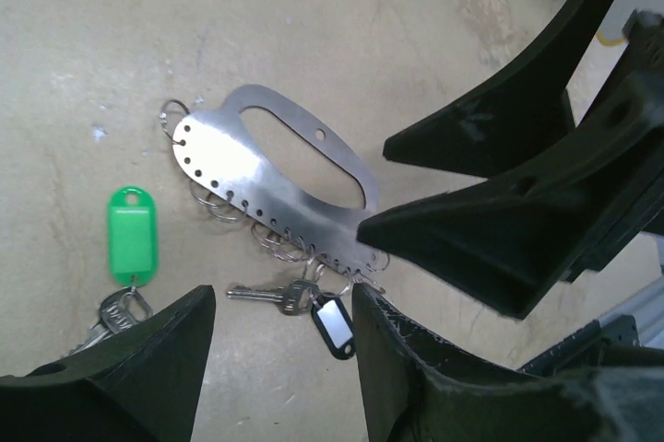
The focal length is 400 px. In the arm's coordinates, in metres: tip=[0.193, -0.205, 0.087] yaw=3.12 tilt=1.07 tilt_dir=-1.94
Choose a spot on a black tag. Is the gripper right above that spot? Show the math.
Black tag: at (332, 321)
Going straight down, the gripper lands at: (213, 287)
Error right in the image ≈ 0.078 m
Error up in the image ≈ -0.021 m
Image right, in the arm's axes = (cos(yaw), sin(yaw)) = (cos(3.12), sin(3.12)) = (-1.000, 0.022)
Image up, in the arm's axes = (-sin(yaw), cos(yaw)) = (-0.022, -1.000)
Move = error right × image right + error up × image up = 0.078 × (-1.000, 0.022) + (-0.021) × (-0.022, -1.000) = (-0.078, 0.023) m
Target = tip + move = (0.193, -0.205) + (-0.078, 0.023) = (0.115, -0.182) m
Length of the move = √((-0.078)² + 0.023²) = 0.081 m
Lined up (within 0.02 m)? 0.081 ≥ 0.02, so no
